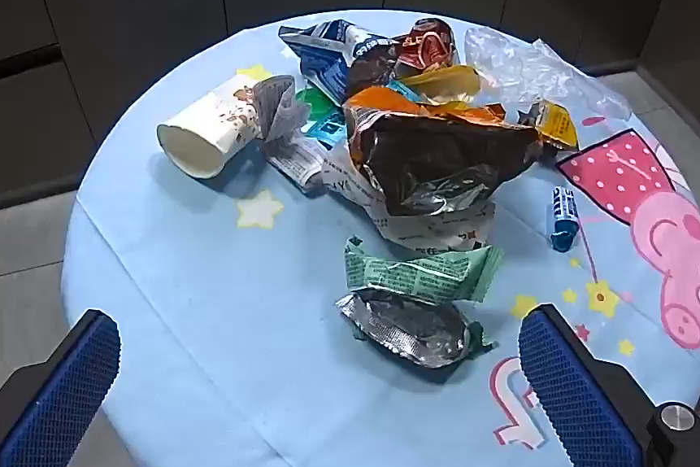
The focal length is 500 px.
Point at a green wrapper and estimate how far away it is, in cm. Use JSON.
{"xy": [419, 276], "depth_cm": 27.7}
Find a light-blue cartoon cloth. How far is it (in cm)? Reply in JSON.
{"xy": [207, 365], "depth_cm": 29.4}
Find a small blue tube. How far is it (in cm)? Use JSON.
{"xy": [563, 219], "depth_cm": 35.0}
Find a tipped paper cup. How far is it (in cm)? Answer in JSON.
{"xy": [207, 129], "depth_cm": 36.9}
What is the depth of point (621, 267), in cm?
34.1
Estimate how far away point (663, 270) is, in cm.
33.5
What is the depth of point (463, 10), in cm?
110.6
